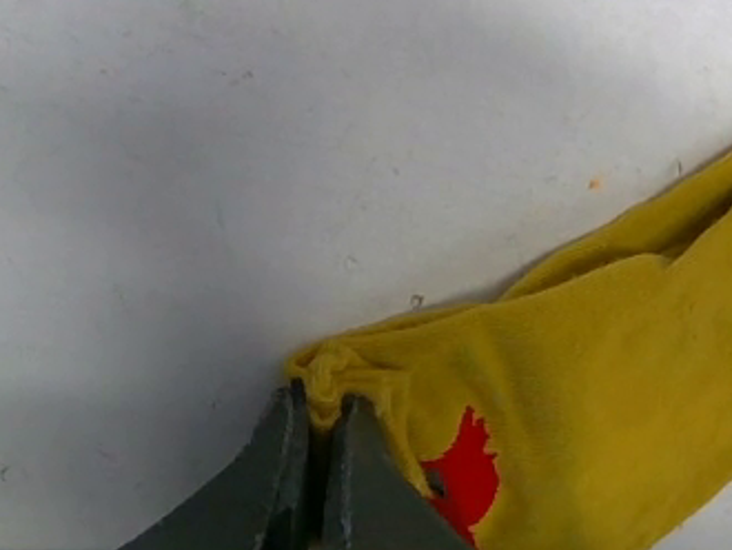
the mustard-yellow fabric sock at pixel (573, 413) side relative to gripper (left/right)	right
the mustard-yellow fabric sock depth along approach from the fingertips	14 millimeters
